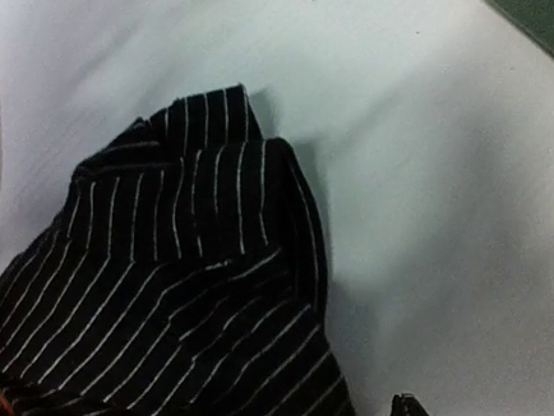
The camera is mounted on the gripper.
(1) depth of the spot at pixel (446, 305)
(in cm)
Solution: 10.4 cm from the camera.
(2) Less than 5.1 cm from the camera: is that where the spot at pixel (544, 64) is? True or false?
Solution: False.
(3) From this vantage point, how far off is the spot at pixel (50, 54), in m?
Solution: Approximately 0.151 m.
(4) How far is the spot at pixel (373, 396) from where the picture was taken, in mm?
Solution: 103 mm or so.
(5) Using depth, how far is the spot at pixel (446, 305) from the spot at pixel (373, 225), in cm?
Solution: It's about 2.8 cm.
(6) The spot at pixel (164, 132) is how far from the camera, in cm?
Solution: 12.3 cm.
